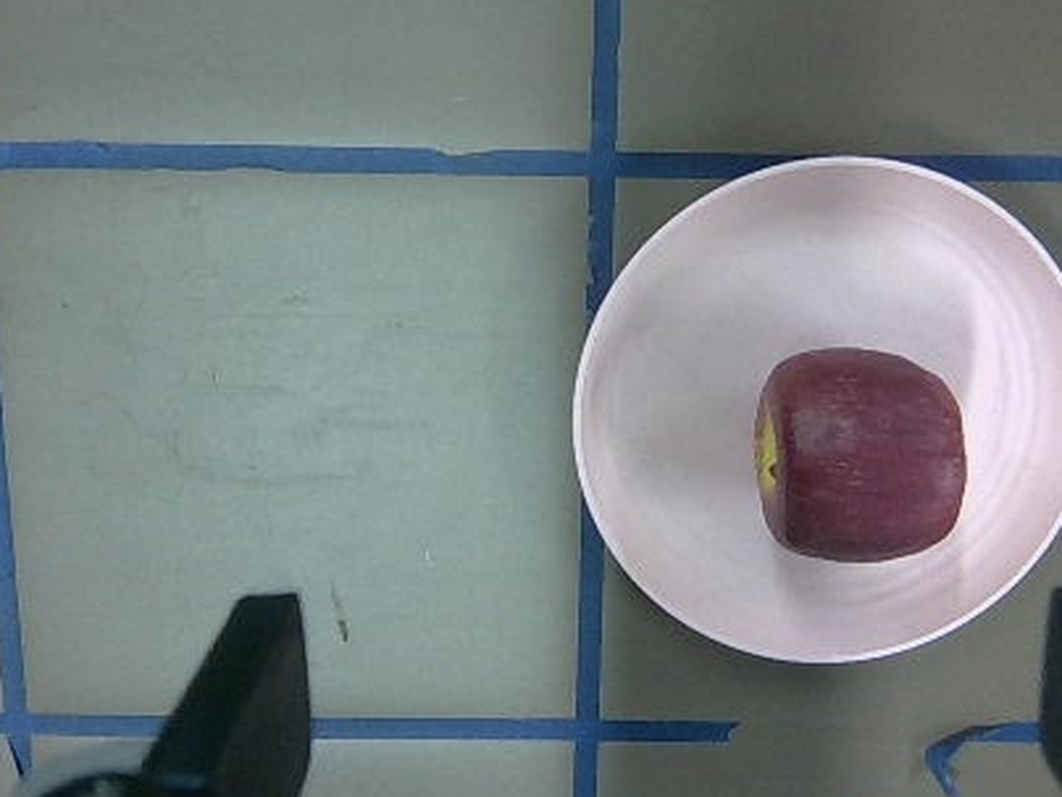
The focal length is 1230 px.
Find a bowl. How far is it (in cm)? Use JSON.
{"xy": [816, 251], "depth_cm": 47.2}
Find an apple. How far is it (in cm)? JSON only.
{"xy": [858, 427], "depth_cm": 41.0}
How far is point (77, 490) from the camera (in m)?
0.49
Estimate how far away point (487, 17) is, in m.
0.46
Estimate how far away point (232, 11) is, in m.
0.45
